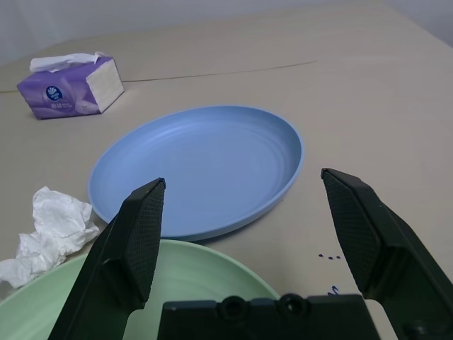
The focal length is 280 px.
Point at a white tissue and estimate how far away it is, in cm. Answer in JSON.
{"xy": [52, 64], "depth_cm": 43.3}
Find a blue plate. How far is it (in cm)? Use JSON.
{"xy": [227, 161], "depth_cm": 27.1}
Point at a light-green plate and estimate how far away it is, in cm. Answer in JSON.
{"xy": [192, 272], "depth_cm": 17.7}
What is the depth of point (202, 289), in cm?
17.0
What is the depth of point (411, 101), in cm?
31.4
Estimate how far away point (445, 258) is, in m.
0.165
